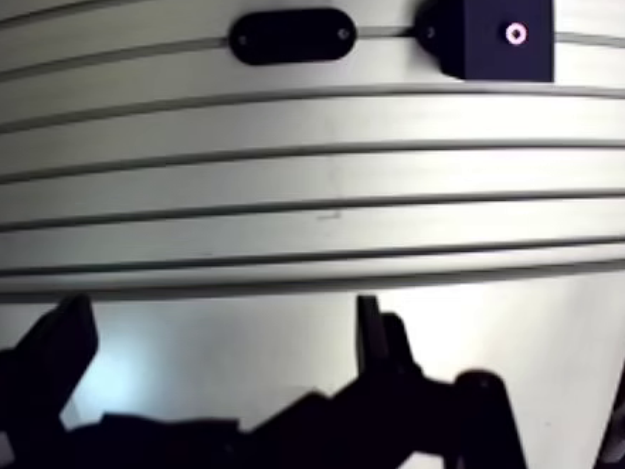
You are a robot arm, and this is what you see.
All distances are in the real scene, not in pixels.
As the crow flies, point x=561, y=64 to point x=455, y=289 is 237 mm.
Measured in 3D, the distance from point x=228, y=184 to point x=277, y=92 is 92 mm.
The distance between the camera and point x=277, y=92 comes out to 458 mm.
Point x=488, y=146 is at a depth of 473 mm.
Between point x=70, y=30 and point x=27, y=284, the distance is 264 mm.
Point x=70, y=30 is at a depth of 427 mm.
Comparing how far point x=561, y=64 and point x=455, y=289 are from the camera, the farther is point x=455, y=289.
